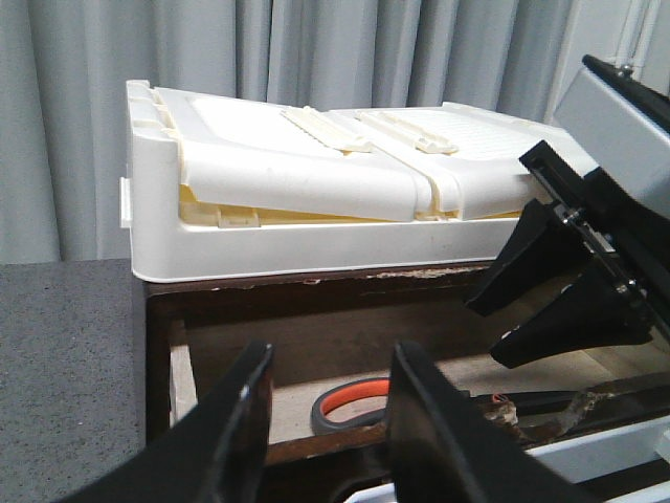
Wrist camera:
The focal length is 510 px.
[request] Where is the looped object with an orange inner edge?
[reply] Inside the brown open box or drawer
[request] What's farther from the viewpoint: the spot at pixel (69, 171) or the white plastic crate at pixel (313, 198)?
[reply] spot at pixel (69, 171)
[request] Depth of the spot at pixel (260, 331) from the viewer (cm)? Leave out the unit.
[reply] 36.9
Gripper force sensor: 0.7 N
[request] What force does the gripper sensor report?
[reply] 0.7 N
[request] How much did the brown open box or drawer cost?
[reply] The photo doesn't show its price, so I can't tell.
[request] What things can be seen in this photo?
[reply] There is a brown open box or drawer, a black and orange looped object, a white container holding white items, a grey curtain-like backdrop and black gripper parts.
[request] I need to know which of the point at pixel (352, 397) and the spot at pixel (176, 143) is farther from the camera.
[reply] point at pixel (352, 397)
